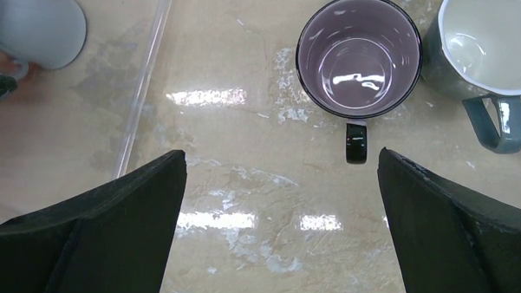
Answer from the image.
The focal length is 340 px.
Q: In a y-up frame laid over the photo, is the y component of the offset vector from the dark handle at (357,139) toward the mug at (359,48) positive or negative?
A: Positive
Q: Pushing the dark handle from its left side in the image, would it travel toward the edge or the middle of the photo?
A: The edge
